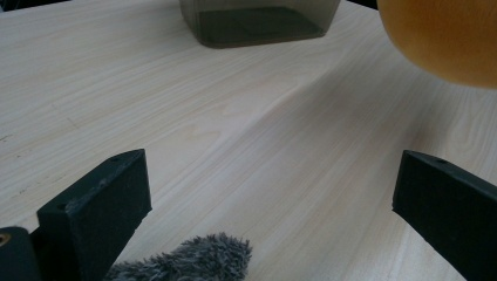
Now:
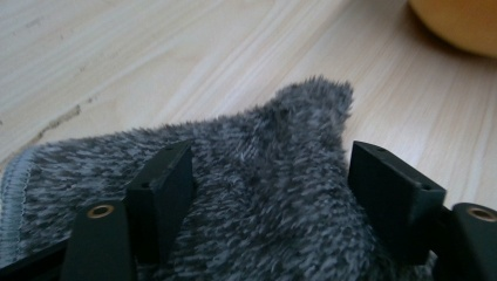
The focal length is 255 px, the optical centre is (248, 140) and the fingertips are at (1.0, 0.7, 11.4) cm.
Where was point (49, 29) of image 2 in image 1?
[11, 147]
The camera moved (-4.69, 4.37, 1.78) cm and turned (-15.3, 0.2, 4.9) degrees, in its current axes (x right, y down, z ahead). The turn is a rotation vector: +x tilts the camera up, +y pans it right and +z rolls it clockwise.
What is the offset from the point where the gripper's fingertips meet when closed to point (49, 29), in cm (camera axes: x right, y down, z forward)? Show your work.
In image 1: (11, 147)
Lens distortion: small
Corrected for the turn = (11, 147) rotated by (15.3, -0.2, -4.9) degrees = (4, 99)
Disparity in y = 99 − 29 = 70 px
Pixels from centre = 99 − 140 = -41 px
Depth = (focal length × move down − pixels from centre × move ahead) / disparity = (255 × 4.37 − (-41) × 1.78) / 70 = (1114.35 − (-72.98)) / 70 = 1187.33 / 70 = 17.0 cm
Right of the camera = (x − centre x) × depth / focal length = (49 − 248) × 17.0 / 255 = -13.3 cm
Down from the camera = (y − centre y) × depth / focal length = (29 − 140) × 17.0 / 255 = -7.4 cm
From the fingertips = (right, down, depth) − fingertips = (-13.3, -7.4, 17.0) − (1.0, 0.7, 11.4) = (-14.3, -8.1, 5.6) cm
Between the fingers? no
